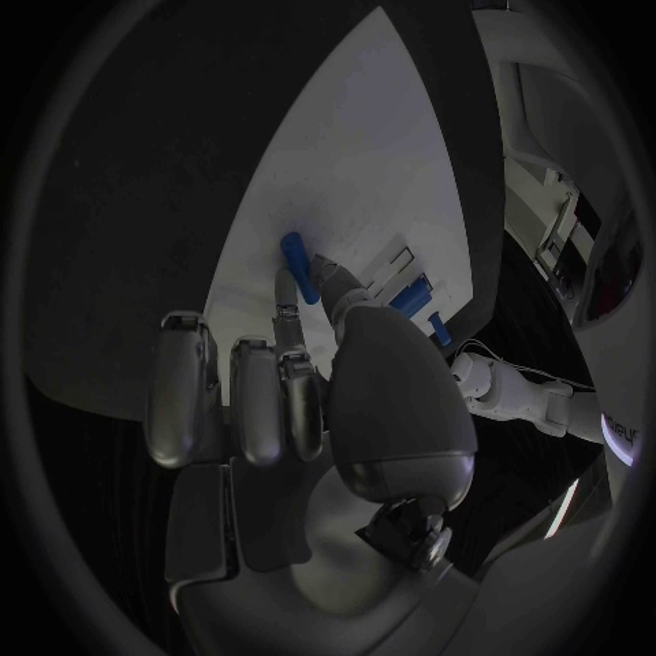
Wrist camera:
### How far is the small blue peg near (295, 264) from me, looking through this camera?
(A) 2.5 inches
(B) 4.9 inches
(B)

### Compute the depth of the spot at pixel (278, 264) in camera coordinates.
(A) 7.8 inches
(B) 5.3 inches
(B)

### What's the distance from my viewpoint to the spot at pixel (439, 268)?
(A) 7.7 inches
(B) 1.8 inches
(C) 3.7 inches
(A)

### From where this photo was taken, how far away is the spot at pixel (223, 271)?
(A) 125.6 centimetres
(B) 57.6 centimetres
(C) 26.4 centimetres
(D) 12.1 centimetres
(D)

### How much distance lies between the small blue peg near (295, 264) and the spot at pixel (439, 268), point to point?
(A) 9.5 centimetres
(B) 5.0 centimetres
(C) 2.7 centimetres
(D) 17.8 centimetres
(D)

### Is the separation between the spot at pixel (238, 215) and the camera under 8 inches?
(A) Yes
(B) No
(A)

